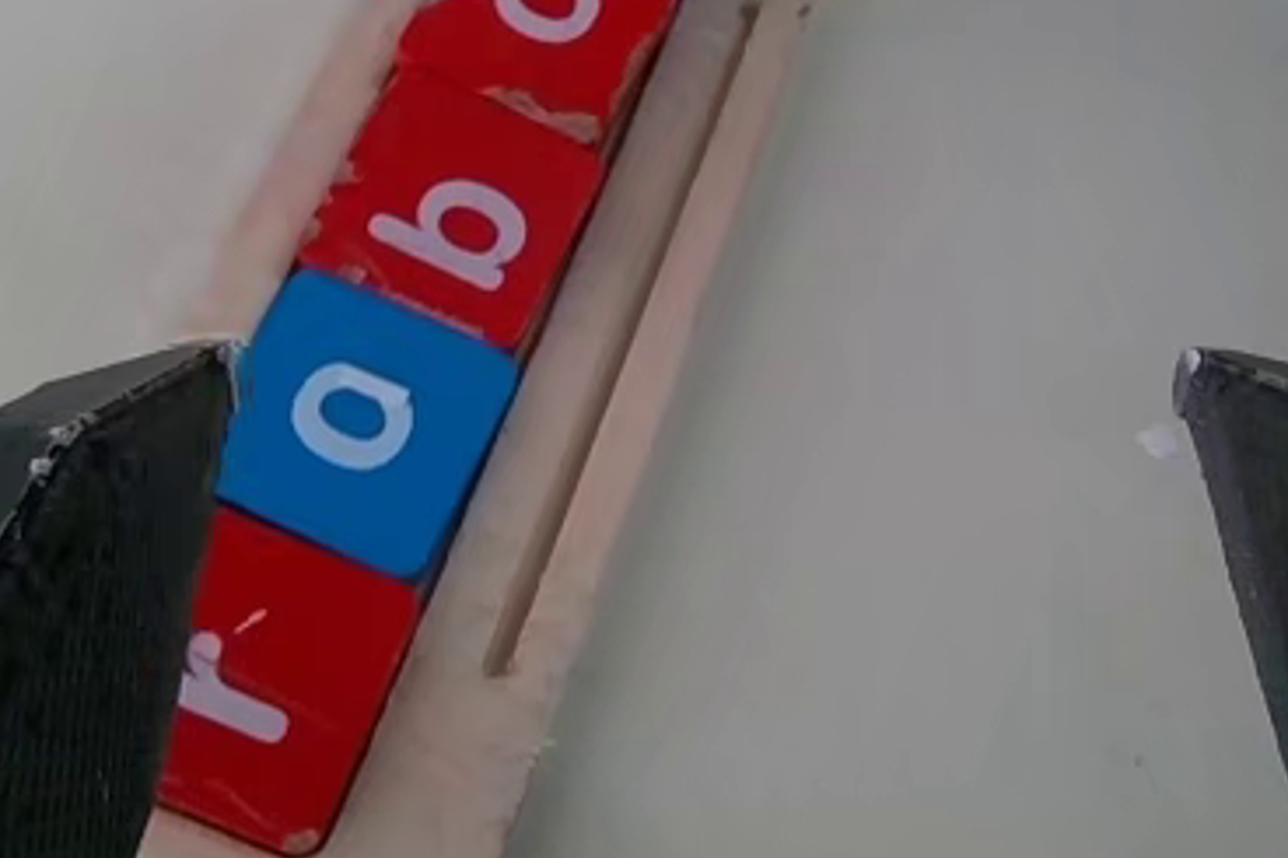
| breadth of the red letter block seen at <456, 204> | 3.2cm. |
